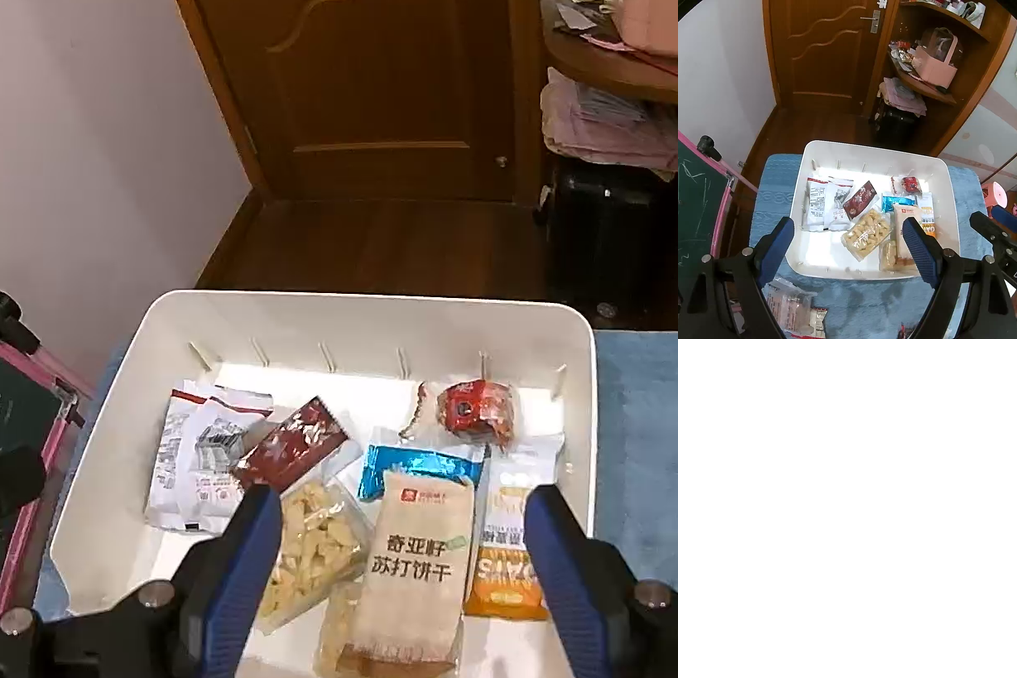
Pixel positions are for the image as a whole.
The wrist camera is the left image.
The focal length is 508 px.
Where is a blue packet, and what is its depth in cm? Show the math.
Position in the image: (414, 467)
Edge pixels: (361, 474), (481, 474)
Size in pixels = 481 - 361 = 120 px
Real size ≈ 8.1 cm
Depth = focal length × real size / size in pixels = 508 × 8.1 / 120 = 34.3 cm
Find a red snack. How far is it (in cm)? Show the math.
Position in the image: (476, 413)
Edge pixels: (438, 413), (514, 413)
Size in pixels = 514 - 438 = 76 px
Real size ≈ 5.1 cm
Depth = focal length × real size / size in pixels = 508 × 5.1 / 76 = 34.1 cm
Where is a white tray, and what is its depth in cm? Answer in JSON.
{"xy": [584, 454], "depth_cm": 25.9}
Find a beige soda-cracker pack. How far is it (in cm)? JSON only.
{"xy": [414, 570], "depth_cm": 26.7}
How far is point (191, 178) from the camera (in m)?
1.27
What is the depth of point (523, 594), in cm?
26.9
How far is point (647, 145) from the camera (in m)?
0.82
